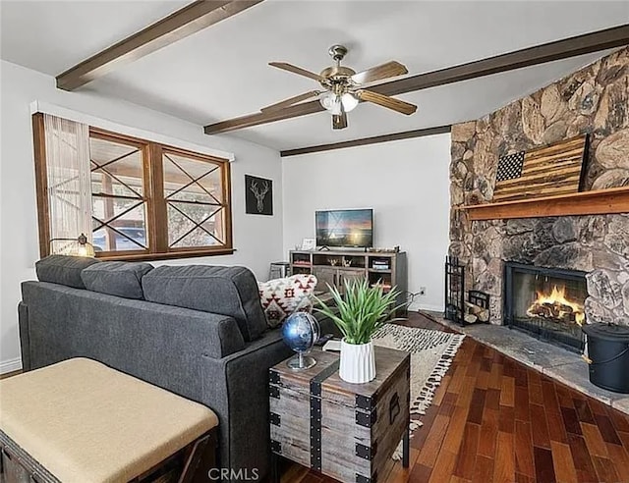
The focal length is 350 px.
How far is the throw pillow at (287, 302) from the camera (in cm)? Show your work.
Edge pixels: (259, 293), (317, 282)
Actual span ~ 30.1 cm
Apparent span = sqrt((317 - 259)**2 + (293 - 282)**2) = 59 px
Distance from the camera = focal length * actual span / apparent span = 350 * 30.1 / 59 = 178.6 cm
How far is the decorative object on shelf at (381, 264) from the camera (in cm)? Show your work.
Edge pixels: (371, 265), (390, 265)
Actual span ~ 25.6 cm
Apparent span = 390 - 371 = 19 px
Distance from the camera = focal length * actual span / apparent span = 350 * 25.6 / 19 = 471.6 cm
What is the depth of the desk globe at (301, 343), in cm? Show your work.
Edge pixels: (298, 311), (304, 369)
Actual span ~ 24.8 cm
Apparent span = sqrt((304 - 298)**2 + (369 - 311)**2) = 58 px
Distance from the camera = focal length * actual span / apparent span = 350 * 24.8 / 58 = 149.7 cm
